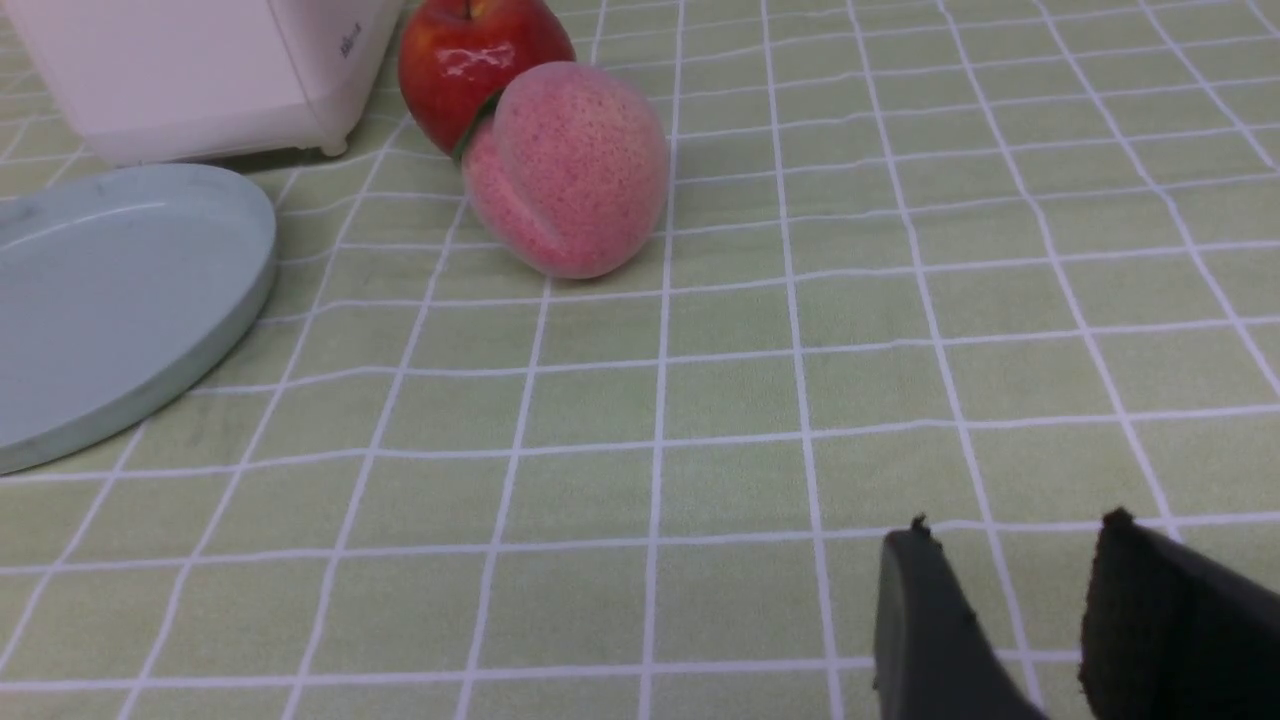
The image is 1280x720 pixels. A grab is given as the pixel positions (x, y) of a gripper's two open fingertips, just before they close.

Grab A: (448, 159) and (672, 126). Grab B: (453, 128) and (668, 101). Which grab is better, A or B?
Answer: A

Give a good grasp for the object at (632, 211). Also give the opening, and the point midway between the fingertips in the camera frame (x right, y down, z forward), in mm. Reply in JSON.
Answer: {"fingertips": [[445, 169], [673, 154]], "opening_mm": 90, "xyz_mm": [-39, -83, 350]}

